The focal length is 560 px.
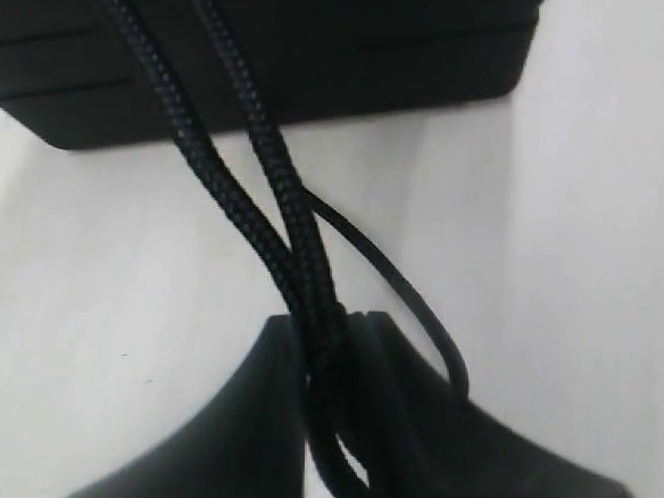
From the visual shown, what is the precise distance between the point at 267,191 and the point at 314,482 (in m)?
0.156

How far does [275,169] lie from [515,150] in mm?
220

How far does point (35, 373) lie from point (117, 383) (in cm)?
4.8

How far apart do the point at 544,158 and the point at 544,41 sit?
75 mm

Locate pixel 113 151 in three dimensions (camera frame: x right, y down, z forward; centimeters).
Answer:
(-13.4, -5.9, 34.1)

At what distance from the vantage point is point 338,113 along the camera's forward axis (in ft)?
1.038

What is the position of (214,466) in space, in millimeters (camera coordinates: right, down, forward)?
(-13, 24, 64)

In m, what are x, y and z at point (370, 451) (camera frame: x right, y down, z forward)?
(0.007, 0.037, 0.105)

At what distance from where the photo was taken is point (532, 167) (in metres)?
0.305

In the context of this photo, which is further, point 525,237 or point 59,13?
point 525,237

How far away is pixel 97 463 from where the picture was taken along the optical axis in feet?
0.954

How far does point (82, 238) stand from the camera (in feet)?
1.075

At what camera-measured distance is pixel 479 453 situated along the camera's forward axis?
6.5cm

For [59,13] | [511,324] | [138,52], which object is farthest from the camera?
[511,324]

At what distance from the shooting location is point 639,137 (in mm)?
302

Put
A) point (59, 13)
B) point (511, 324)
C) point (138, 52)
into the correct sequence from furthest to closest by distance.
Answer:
point (511, 324) > point (59, 13) > point (138, 52)

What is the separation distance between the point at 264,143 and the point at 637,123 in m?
0.257

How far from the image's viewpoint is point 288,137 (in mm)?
329

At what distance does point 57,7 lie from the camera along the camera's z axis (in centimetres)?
22.9

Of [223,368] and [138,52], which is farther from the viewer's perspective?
[223,368]

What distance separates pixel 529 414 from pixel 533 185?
0.118 m

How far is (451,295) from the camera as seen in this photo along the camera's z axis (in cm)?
29.1
